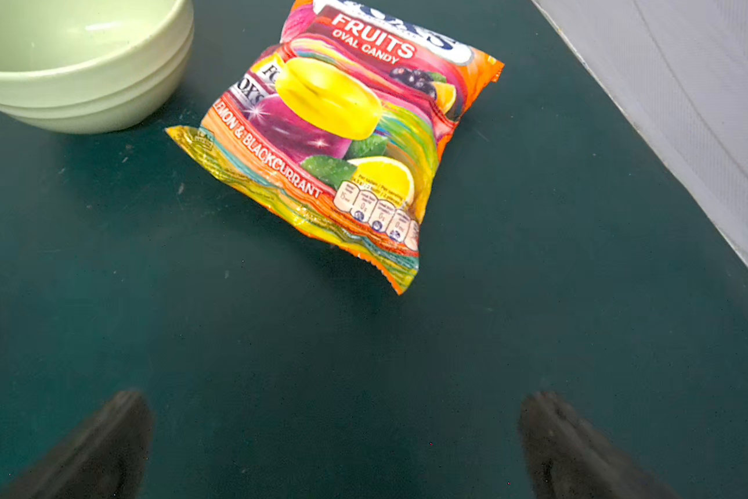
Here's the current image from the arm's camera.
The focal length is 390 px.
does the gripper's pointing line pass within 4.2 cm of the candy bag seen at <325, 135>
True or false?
true
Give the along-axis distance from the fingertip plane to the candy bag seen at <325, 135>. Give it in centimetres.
11.2 cm
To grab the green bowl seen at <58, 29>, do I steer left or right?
left
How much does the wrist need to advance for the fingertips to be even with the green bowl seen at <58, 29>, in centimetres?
18.8 cm
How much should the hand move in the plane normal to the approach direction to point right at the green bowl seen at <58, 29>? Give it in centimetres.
16.6 cm to the left / 6.4 cm up
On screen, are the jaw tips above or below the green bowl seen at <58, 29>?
below
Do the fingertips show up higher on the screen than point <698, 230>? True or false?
false
